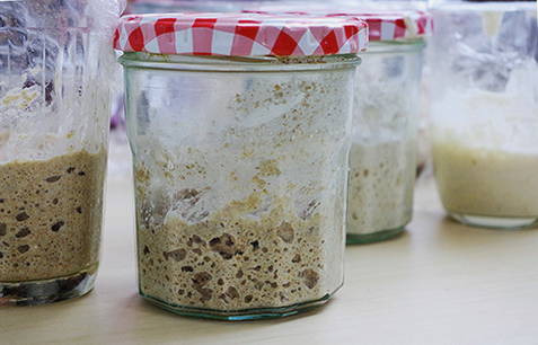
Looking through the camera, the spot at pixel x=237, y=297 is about 18.0 in away.
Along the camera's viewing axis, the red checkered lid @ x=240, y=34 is 17.0 in out.
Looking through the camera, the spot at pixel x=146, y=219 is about 18.5 in away.
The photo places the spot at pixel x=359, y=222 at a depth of 22.6 in.
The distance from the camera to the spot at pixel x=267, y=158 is 17.7 in.
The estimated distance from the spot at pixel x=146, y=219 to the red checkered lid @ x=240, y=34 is 3.2 in.
